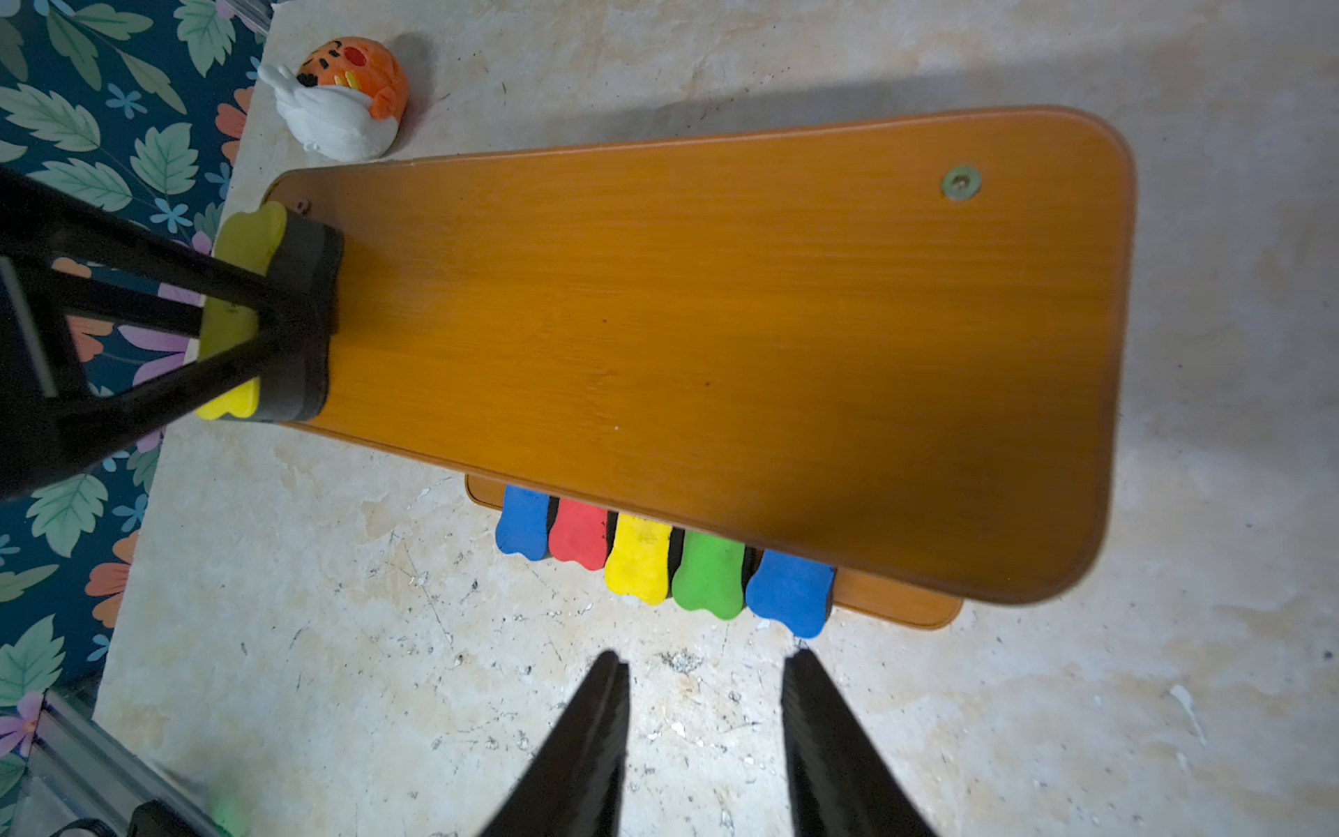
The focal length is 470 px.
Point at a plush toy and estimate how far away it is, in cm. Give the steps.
Pixel: (341, 100)
Endpoints: (287, 122), (406, 80)
Span in pixels = sqrt((406 - 287)^2 + (122 - 80)^2) = 126 px
Actual span: about 9.5 cm
Distance from the camera = focal length * actual span / span in pixels = 470 * 9.5 / 126 = 35.4 cm
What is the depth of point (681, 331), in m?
0.120
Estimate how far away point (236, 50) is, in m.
0.566
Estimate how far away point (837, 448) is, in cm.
10.3
